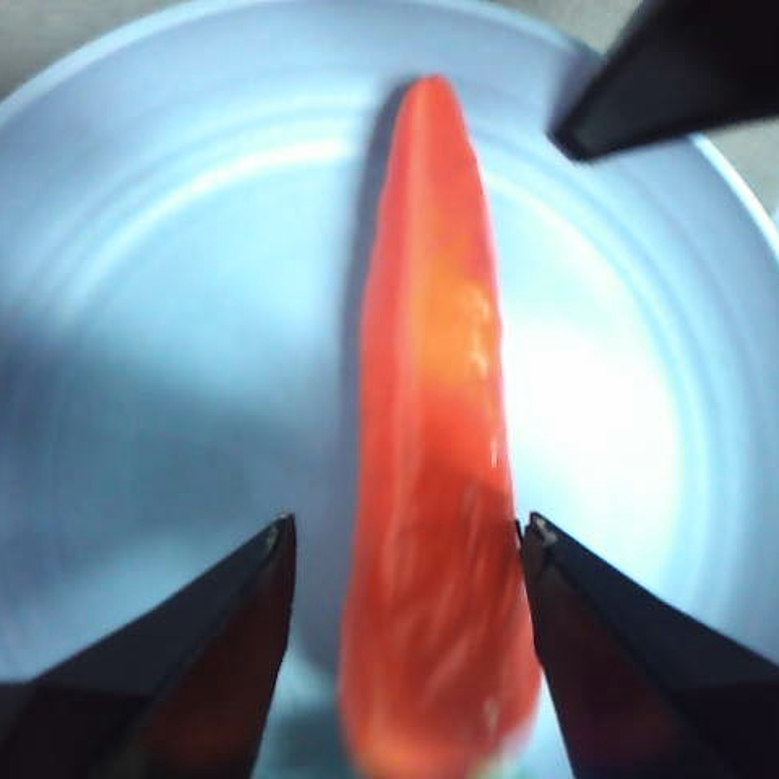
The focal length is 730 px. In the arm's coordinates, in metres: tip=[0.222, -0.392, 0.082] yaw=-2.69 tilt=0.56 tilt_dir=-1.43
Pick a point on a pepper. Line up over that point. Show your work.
Pepper: pixel (440, 672)
Where the gripper would land: (399, 537)
Error right in the picture ≈ 0.008 m
Error up in the picture ≈ -0.025 m
Picture right, in the arm's axes = (cos(yaw), sin(yaw)) = (cos(-2.69), sin(-2.69)) = (-0.900, -0.436)
Picture up, in the arm's axes = (-sin(yaw), cos(yaw)) = (0.436, -0.900)
Move = error right × picture right + error up × picture up = 0.008 × (-0.900, -0.436) + (-0.025) × (0.436, -0.900) = (-0.018, 0.019) m
New position = tip + move = (0.222, -0.392) + (-0.018, 0.019) = (0.204, -0.373) m
Length of the move = √((-0.018)² + 0.019²) = 0.026 m
Lined up before the move (within 0.02 m)? 0.026 ≥ 0.02, so no
